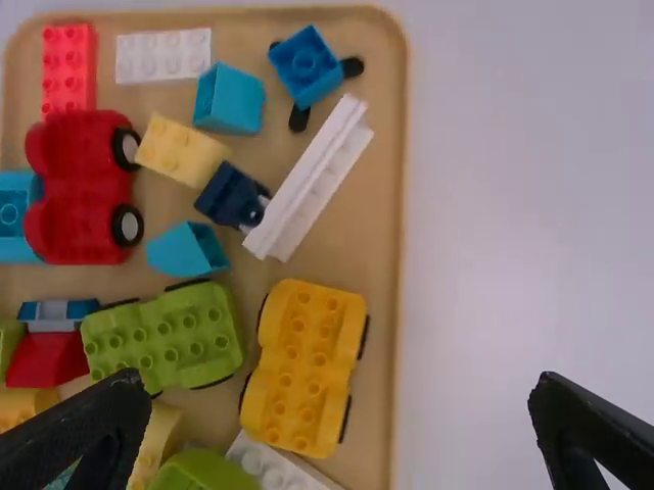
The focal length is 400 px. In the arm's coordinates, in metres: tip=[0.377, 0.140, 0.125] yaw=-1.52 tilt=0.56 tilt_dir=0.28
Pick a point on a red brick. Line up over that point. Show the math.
Red brick: pixel (67, 66)
Going straight down, the gripper lands at: (371, 330)
Offset right in the picture ≈ -0.195 m
Offset up in the picture ≈ 0.169 m
Picture right, in the arm's axes = (cos(yaw), sin(yaw)) = (cos(-1.52), sin(-1.52)) = (0.051, -0.999)
Picture up, in the arm's axes = (-sin(yaw), cos(yaw)) = (0.999, 0.051)
Move = offset right * picture right + offset up * picture up = -0.195 * (0.051, -0.999) + 0.169 * (0.999, 0.051) = (0.159, 0.203) m
New position = tip + move = (0.377, 0.140) + (0.159, 0.203) = (0.536, 0.343) m
Distance to move = sqrt(0.159^2 + 0.203^2) = 0.258 m
Lined up to begin with (within 0.02 m)? 0.258 >= 0.02, so no
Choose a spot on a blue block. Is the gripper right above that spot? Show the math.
Blue block: pixel (308, 63)
Going straight down, the gripper lands at: (371, 330)
Offset right in the picture ≈ -0.032 m
Offset up in the picture ≈ 0.151 m
Picture right, in the arm's axes = (cos(yaw), sin(yaw)) = (cos(-1.52), sin(-1.52)) = (0.051, -0.999)
Picture up, in the arm's axes = (-sin(yaw), cos(yaw)) = (0.999, 0.051)
Move = offset right * picture right + offset up * picture up = -0.032 * (0.051, -0.999) + 0.151 * (0.999, 0.051) = (0.149, 0.040) m
New position = tip + move = (0.377, 0.140) + (0.149, 0.040) = (0.526, 0.180) m
Distance to move = sqrt(0.149^2 + 0.040^2) = 0.154 m
Lined up (within 0.02 m)? 0.154 >= 0.02, so no
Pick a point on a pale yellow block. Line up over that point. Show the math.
Pale yellow block: pixel (182, 152)
Going straight down, the gripper lands at: (371, 330)
Offset right in the picture ≈ -0.110 m
Offset up in the picture ≈ 0.105 m
Picture right, in the arm's axes = (cos(yaw), sin(yaw)) = (cos(-1.52), sin(-1.52)) = (0.051, -0.999)
Picture up, in the arm's axes = (-sin(yaw), cos(yaw)) = (0.999, 0.051)
Move = offset right * picture right + offset up * picture up = -0.110 * (0.051, -0.999) + 0.105 * (0.999, 0.051) = (0.099, 0.115) m
New position = tip + move = (0.377, 0.140) + (0.099, 0.115) = (0.476, 0.255) m
Distance to move = sqrt(0.099^2 + 0.115^2) = 0.152 m
Lined up to begin with (within 0.02 m)? 0.152 >= 0.02, so no
